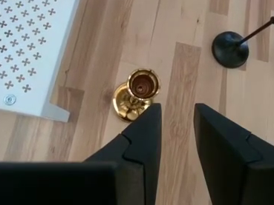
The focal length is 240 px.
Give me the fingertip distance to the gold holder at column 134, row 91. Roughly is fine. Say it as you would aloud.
One hundred thirty-four millimetres
